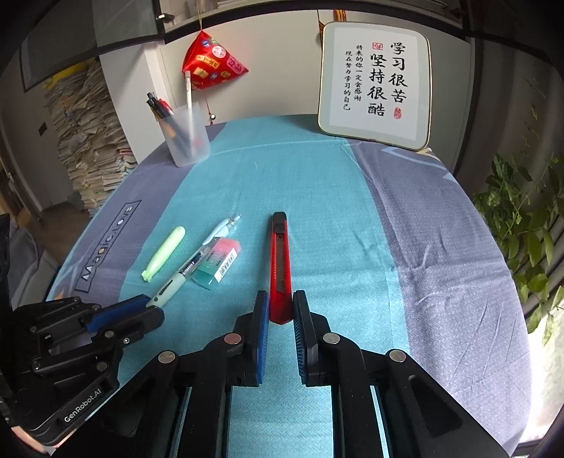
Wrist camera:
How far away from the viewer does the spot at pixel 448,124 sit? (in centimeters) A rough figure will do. around 51 cm
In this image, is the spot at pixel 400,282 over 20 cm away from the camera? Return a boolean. false
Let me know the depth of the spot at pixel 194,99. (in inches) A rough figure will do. around 23 in
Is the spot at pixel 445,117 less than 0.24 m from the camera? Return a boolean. false
